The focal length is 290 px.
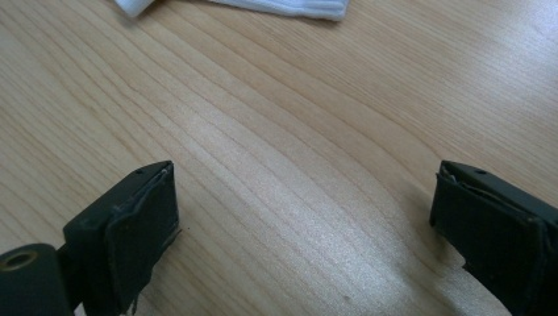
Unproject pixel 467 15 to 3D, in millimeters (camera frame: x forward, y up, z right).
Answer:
(149, 75, 100)

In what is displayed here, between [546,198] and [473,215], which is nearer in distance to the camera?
[473,215]

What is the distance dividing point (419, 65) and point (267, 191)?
93 millimetres

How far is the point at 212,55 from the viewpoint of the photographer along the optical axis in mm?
136

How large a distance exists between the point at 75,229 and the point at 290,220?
0.063 metres

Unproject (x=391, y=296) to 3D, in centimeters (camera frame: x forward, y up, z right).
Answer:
(8.9, -4.3, 3.6)

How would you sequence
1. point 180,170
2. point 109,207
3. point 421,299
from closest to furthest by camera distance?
point 109,207 → point 421,299 → point 180,170

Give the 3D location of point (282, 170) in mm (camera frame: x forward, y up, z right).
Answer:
(109, -4, 2)

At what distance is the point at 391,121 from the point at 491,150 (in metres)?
0.040

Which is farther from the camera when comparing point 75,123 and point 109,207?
point 75,123

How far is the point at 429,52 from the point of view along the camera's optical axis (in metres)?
0.136

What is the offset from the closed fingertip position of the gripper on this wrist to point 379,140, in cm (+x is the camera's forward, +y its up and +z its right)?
(0.2, 1.6, 3.2)

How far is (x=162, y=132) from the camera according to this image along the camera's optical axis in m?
0.118

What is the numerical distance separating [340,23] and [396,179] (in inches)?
3.46

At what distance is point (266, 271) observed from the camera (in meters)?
0.093

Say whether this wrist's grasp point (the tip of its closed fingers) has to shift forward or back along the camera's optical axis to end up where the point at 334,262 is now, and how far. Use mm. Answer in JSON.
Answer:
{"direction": "back", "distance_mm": 18}

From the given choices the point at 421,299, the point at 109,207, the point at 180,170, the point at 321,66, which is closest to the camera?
the point at 109,207

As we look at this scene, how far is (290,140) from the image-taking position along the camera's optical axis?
0.115 m

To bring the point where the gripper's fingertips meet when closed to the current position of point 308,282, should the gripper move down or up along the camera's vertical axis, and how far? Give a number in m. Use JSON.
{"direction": "down", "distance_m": 0.031}

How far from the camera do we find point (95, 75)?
0.434ft

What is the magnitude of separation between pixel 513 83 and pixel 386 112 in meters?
0.062

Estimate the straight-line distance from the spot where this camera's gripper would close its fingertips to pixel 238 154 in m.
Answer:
0.026

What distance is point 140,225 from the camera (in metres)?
0.067

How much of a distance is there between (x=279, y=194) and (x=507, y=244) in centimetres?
6.6

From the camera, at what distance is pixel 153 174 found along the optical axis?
7.7cm

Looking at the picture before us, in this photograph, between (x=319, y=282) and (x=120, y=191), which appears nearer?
(x=120, y=191)

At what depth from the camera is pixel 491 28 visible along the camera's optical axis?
5.67 inches
